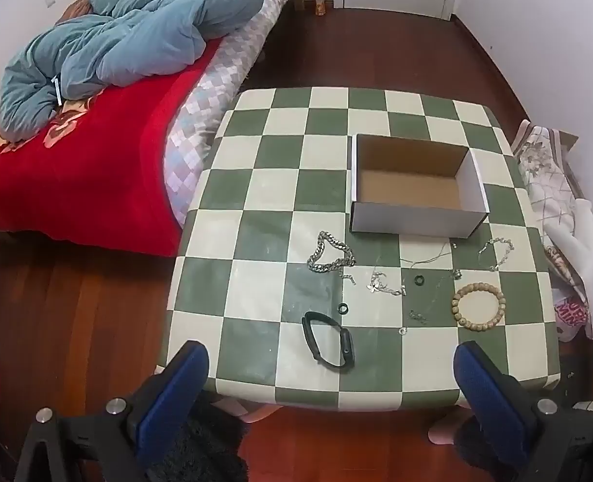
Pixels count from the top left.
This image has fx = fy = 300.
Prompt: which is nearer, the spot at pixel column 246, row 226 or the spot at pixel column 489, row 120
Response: spot at pixel column 246, row 226

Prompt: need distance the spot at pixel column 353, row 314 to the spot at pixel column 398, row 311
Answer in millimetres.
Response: 58

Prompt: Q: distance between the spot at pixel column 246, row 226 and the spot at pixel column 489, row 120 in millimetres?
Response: 535

